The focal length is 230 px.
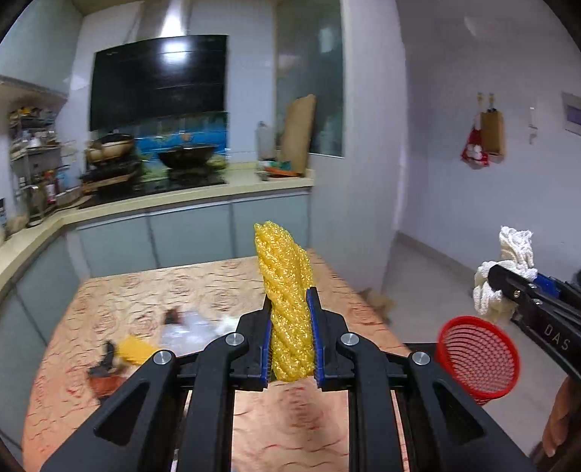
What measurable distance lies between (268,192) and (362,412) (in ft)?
3.28

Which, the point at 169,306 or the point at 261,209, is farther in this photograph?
the point at 261,209

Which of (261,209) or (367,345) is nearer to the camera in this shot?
(367,345)

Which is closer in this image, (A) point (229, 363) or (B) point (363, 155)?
(A) point (229, 363)

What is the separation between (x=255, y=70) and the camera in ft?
4.00

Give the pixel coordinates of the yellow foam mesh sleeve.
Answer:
(287, 301)

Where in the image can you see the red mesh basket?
(478, 360)

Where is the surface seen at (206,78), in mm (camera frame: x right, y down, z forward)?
(-475, -900, 1045)

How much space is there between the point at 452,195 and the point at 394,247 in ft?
2.58

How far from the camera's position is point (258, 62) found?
120.3 centimetres

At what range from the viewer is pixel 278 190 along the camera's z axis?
40.48 inches

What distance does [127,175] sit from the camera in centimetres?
81.0

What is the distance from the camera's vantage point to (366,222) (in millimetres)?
950

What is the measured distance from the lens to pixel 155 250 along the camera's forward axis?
873 millimetres

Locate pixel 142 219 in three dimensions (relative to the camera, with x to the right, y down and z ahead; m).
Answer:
(-0.598, -0.068, 0.806)

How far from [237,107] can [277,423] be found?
152.2 centimetres

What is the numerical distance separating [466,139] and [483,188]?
414 millimetres

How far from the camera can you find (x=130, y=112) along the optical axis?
3.062 ft

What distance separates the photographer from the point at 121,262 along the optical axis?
0.81 meters
